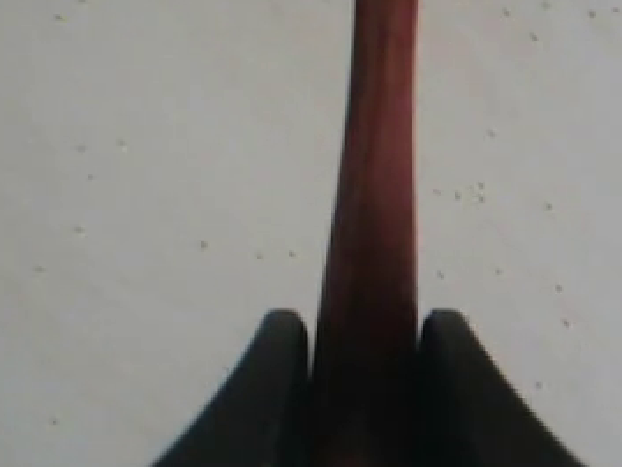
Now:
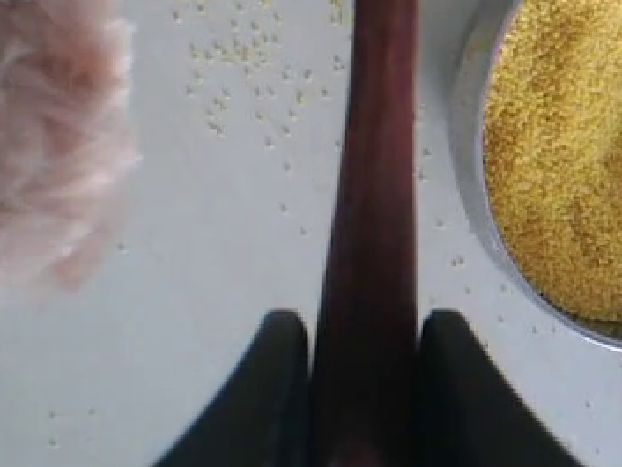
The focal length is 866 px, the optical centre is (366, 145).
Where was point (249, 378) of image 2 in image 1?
on the gripper
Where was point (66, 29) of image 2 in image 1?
out of view
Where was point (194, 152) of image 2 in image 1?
out of view
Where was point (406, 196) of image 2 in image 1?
moved
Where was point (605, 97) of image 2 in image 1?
out of view
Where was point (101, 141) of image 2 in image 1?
out of view
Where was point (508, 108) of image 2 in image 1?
out of view
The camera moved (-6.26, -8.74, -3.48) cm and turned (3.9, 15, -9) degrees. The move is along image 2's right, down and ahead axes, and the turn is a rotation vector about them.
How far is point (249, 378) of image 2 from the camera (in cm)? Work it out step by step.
In image 1: it moves with the camera, so can't triangulate
Estimated depth ≈ 9.6 cm
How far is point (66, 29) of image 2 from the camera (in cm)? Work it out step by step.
In image 1: out of view, so can't triangulate
Estimated depth ≈ 13.5 cm
